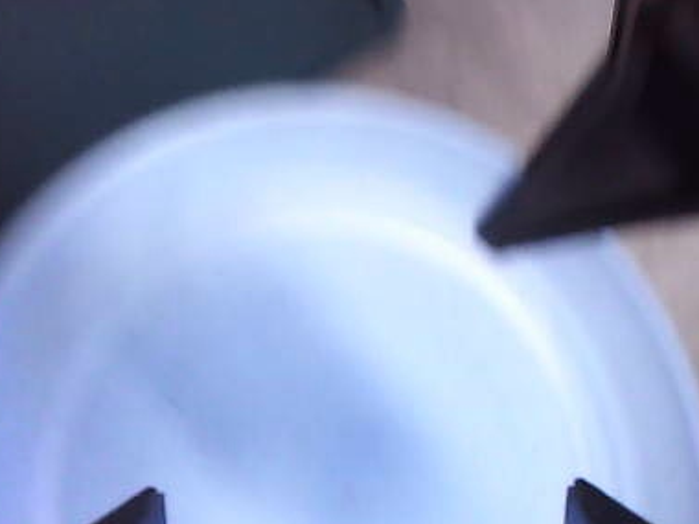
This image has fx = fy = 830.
- So how far away from us is the spot at <685, 181> in this picture, in millimetres? Answer in a sentence.
- It's roughly 205 mm from the lens.
- What's the camera depth reading for the spot at <409, 65>, in millimetres? Tell me briefly.
- 417 mm or so.
- Estimate depth: the spot at <641, 239>. Give it in millimetres. Tell me briefly.
- Maybe 401 mm.
- Give me the difference in range between the spot at <473, 451> and the spot at <639, 146>, the first being farther. Give it in millimetres. Tell me briefly.
- About 66 mm further away.
- If I'm looking through this camera, how far away is the spot at <536, 186>, in millimetres? Tell me briefly.
- Estimated at 221 mm.
- distance from camera to the spot at <15, 160>, in millimetres? Tell me briefly.
- Looks like 349 mm.
